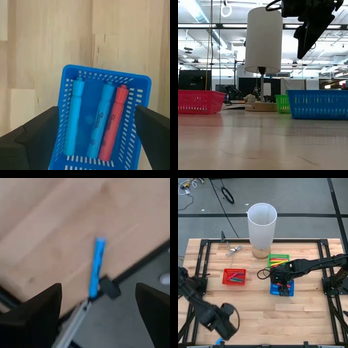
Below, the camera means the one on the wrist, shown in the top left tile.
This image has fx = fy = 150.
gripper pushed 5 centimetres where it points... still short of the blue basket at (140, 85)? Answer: yes
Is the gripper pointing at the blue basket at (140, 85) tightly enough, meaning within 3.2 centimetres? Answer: no
